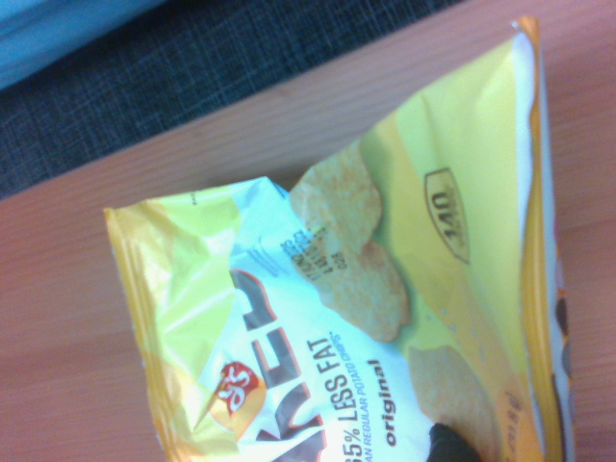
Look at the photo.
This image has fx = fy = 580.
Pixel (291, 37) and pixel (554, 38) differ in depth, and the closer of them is pixel (554, 38).
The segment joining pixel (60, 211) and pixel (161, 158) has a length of 0.059 meters.
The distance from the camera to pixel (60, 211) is 0.248 meters.
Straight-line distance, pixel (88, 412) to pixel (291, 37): 0.566 meters.
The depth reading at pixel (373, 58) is 0.178 meters.
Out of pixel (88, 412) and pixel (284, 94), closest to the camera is pixel (284, 94).
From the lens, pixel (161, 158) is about 0.221 meters away.
